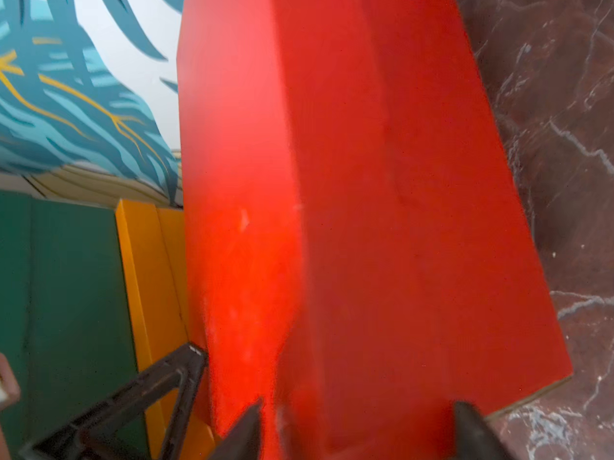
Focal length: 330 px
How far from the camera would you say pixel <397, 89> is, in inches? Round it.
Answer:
The depth is 5 in.
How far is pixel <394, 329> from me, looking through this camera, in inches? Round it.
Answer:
4 in from the camera.
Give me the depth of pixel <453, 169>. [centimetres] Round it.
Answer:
Looks like 11 cm.
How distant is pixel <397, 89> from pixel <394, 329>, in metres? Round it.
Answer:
Around 0.08 m, point to point.
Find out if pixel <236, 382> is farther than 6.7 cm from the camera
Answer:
yes
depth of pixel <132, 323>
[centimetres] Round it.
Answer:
It's 37 cm away.
